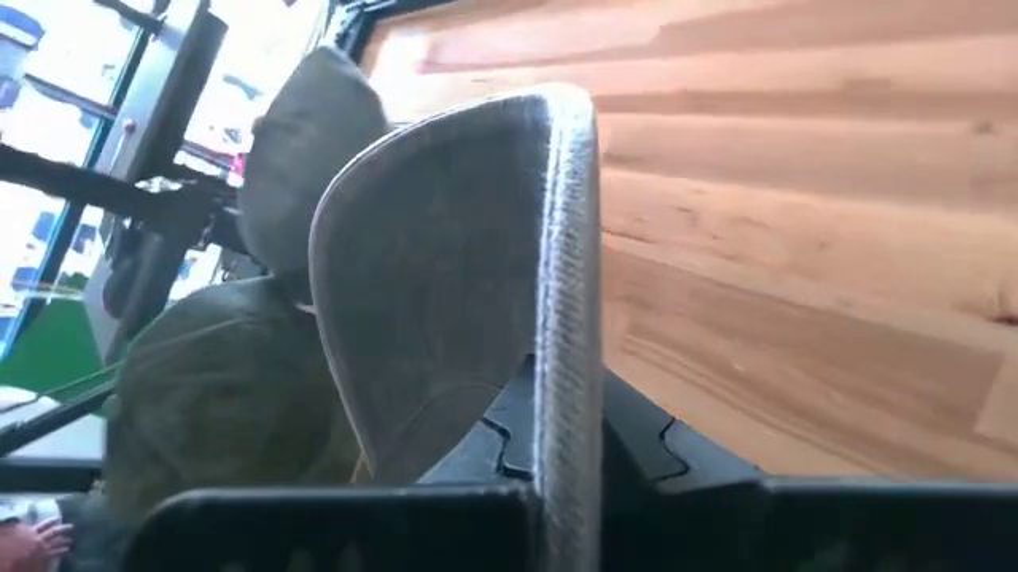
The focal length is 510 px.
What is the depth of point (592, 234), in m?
0.081
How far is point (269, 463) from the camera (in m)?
0.346
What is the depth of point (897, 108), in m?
0.251
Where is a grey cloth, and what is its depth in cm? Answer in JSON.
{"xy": [323, 121], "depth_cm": 32.1}
